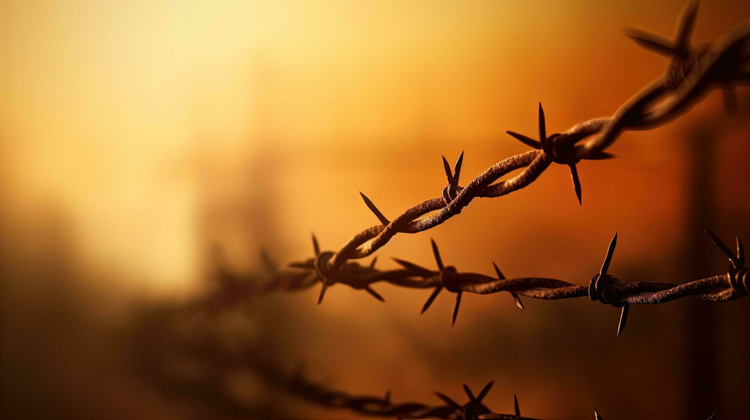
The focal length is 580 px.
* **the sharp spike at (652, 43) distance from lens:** 149 mm.
